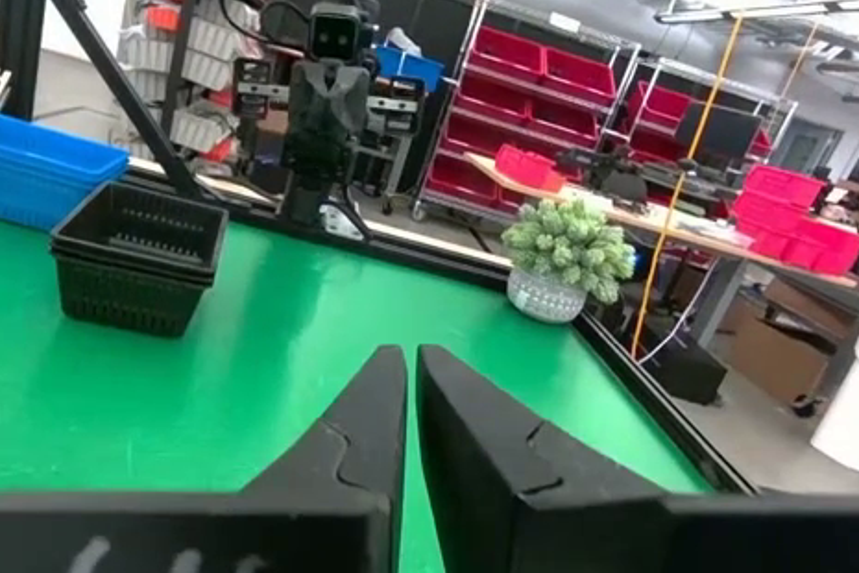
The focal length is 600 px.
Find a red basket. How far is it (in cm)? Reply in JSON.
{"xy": [505, 52], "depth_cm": 384.4}
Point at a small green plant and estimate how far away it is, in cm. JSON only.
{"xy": [562, 241], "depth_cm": 65.6}
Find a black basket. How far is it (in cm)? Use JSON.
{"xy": [152, 231], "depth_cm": 54.3}
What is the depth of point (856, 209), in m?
2.848
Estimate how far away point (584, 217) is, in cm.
66.5
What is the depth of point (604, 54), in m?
4.005
